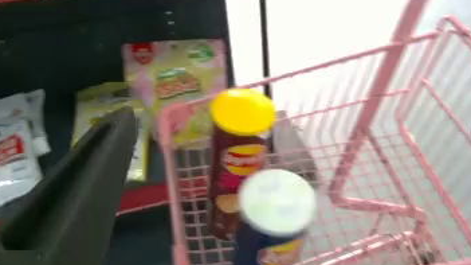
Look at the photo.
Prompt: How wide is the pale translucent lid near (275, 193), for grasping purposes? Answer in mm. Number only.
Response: 64

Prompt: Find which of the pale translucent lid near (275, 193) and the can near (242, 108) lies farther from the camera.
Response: can

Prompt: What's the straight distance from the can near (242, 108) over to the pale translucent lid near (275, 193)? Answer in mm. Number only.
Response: 113

